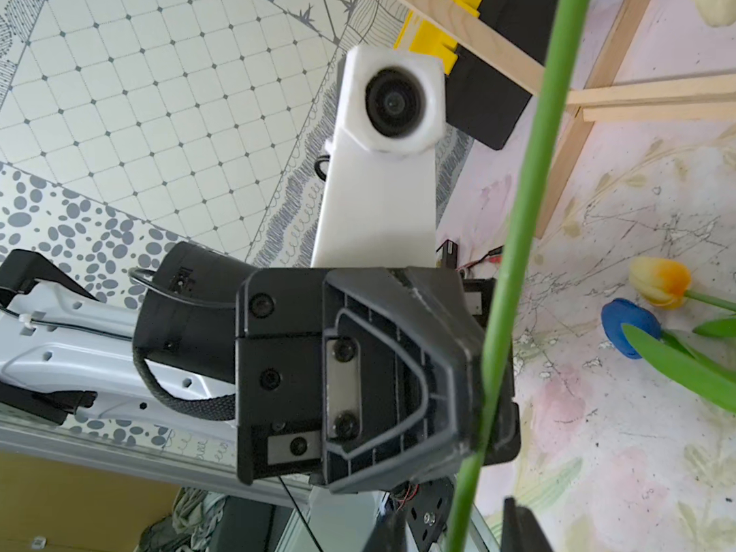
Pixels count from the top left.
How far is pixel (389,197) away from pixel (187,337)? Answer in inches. 4.7in
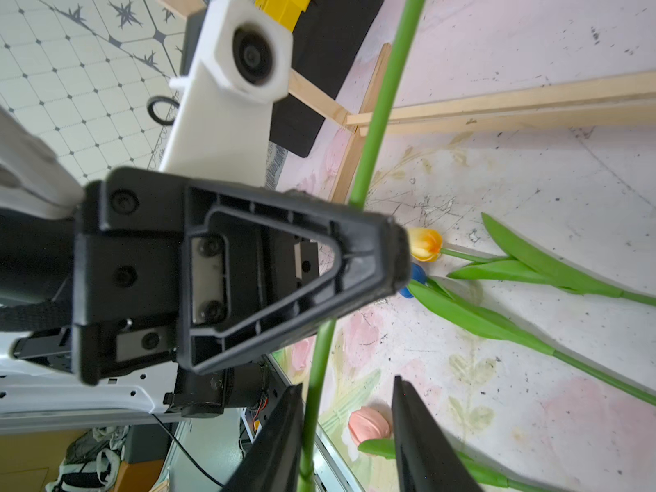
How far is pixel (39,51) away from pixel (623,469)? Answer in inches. 33.8in
